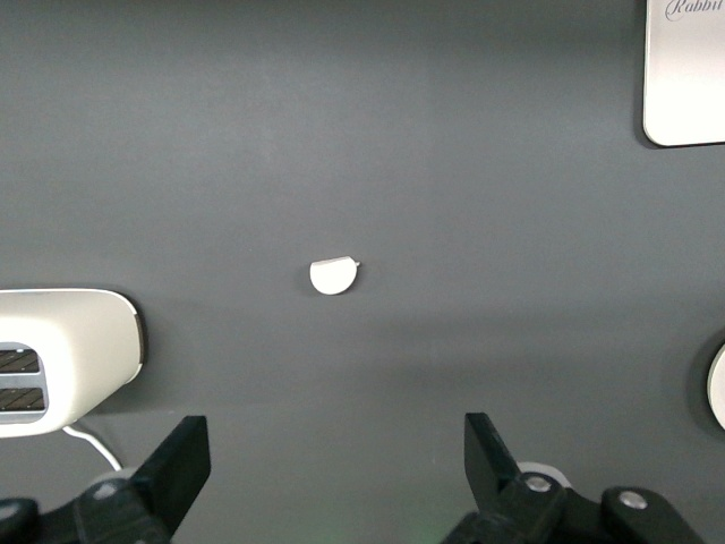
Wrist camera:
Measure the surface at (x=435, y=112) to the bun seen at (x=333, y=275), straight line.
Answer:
~25.4 centimetres
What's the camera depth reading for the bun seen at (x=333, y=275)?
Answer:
~58.9 centimetres
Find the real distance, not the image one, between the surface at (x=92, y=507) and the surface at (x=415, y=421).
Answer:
~58.3 centimetres
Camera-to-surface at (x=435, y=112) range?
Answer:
~57.6 centimetres
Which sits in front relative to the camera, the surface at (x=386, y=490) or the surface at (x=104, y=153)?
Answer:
The surface at (x=104, y=153)
